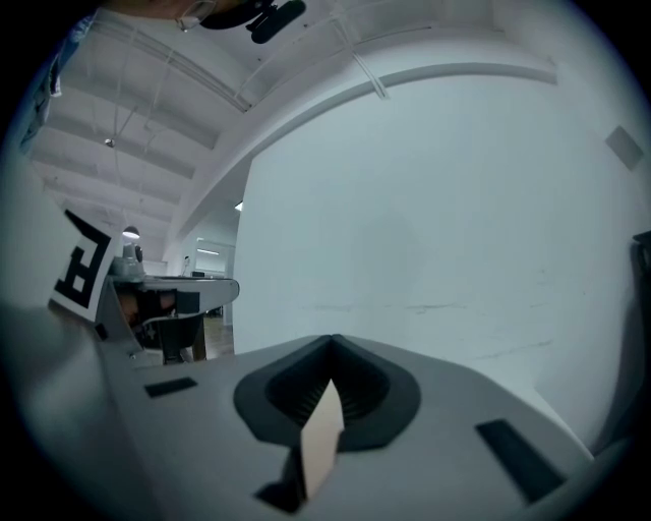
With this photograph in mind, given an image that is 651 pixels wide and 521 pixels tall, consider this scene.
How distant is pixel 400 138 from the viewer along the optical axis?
48.0cm

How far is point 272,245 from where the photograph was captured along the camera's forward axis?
2.360 ft

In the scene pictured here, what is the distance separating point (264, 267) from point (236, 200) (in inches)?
141.26

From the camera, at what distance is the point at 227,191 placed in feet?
4.889

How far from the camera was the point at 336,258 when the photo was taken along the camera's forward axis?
0.535 m

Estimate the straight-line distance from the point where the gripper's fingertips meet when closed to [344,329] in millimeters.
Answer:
412

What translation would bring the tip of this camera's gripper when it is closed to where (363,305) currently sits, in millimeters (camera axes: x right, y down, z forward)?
(115, 92, 353)

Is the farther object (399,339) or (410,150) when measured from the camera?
(410,150)

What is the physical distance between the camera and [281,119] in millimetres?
871

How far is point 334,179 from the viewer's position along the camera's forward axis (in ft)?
1.971

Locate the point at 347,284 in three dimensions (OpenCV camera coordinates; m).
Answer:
(0.061, 0.083, 0.499)

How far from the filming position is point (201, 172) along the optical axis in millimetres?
2320

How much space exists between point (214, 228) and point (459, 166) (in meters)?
5.176

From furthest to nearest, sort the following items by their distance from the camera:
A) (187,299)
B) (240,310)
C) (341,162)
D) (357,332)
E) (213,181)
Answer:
(213,181)
(240,310)
(341,162)
(357,332)
(187,299)

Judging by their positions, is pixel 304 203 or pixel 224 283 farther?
pixel 304 203

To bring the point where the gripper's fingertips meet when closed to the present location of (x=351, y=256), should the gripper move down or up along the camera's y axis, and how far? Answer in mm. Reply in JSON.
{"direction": "up", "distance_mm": 60}

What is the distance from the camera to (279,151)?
877 millimetres

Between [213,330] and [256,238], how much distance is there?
4297 mm

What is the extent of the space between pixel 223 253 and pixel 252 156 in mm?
4244

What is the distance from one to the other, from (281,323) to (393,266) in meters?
0.499

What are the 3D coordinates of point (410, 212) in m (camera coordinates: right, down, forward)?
(0.252, -0.145, 0.432)

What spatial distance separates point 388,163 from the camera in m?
0.492

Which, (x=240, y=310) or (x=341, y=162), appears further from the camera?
(x=240, y=310)

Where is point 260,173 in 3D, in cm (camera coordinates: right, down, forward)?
(-46.6, -58.9, 92.9)

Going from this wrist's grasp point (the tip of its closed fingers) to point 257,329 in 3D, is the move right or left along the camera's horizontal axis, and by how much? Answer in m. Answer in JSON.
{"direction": "left", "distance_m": 0.344}

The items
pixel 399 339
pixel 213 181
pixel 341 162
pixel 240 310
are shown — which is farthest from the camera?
pixel 213 181

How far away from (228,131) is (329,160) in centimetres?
245.5
